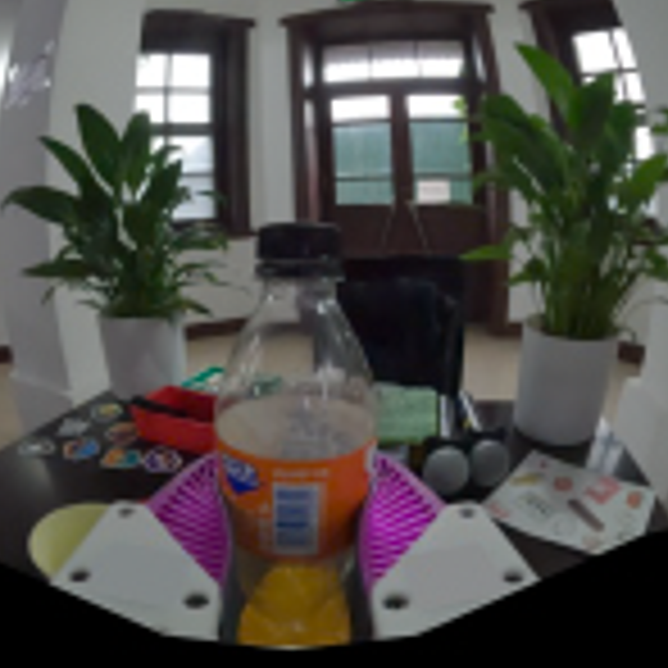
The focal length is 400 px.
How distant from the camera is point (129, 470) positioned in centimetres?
43.2

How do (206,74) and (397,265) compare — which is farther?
(206,74)

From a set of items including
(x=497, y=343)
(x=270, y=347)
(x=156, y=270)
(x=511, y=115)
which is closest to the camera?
(x=270, y=347)

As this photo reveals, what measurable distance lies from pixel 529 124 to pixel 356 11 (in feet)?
11.893

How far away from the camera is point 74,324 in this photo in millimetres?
1177

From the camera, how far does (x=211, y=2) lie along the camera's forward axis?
9.187 ft

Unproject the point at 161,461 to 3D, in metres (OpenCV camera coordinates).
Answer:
(-0.217, 0.170, 0.461)

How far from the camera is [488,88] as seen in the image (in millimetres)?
2795

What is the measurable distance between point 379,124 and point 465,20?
147.6 cm

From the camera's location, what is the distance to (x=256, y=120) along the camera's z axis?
360.8 centimetres

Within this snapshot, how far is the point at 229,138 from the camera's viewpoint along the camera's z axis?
12.096 feet

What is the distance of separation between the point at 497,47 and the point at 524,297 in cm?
232.7

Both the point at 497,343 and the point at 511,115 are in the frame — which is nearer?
the point at 511,115

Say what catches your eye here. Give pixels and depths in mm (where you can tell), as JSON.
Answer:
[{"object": "clear plastic bottle", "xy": [293, 456]}, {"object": "dark table", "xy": [2, 474], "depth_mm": 350}]

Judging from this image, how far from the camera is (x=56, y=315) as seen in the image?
3.612 feet

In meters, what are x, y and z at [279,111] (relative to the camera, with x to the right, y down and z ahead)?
(-0.514, -2.230, 3.524)

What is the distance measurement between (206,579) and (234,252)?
13.490 ft

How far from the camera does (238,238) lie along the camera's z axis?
156.62 inches
